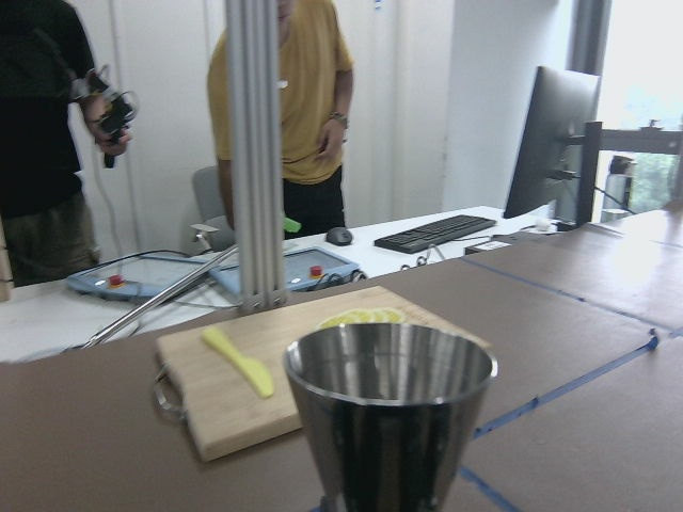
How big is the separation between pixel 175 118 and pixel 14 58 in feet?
4.793

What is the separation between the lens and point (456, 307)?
2.366 ft

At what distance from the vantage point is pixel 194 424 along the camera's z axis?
0.442 metres

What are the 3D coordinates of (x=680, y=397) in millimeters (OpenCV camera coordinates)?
(336, 138, 490)

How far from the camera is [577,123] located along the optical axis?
4.129 feet

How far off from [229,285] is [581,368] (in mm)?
722

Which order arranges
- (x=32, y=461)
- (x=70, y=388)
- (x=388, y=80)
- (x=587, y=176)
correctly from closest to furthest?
1. (x=32, y=461)
2. (x=70, y=388)
3. (x=587, y=176)
4. (x=388, y=80)

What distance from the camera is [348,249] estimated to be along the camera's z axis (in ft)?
4.605

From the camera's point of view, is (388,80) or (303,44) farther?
(388,80)

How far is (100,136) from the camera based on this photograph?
1239 millimetres

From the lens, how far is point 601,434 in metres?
0.438

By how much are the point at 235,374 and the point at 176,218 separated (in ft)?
7.163

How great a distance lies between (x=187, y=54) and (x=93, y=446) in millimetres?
2327

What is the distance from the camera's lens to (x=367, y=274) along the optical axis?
3.907ft

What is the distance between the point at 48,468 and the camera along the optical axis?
1.367 ft

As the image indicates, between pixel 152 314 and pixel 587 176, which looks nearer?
pixel 152 314

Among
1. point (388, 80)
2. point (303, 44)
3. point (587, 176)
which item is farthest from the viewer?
point (388, 80)

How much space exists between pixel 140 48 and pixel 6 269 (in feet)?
5.068

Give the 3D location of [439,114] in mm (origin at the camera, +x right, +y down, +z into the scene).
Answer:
(485, -722, 2482)

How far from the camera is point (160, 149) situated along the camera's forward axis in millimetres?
2430

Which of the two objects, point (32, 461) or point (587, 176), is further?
point (587, 176)

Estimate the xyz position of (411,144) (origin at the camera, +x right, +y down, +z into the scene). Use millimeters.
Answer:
(374, -617, 2679)

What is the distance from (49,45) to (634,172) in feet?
4.864
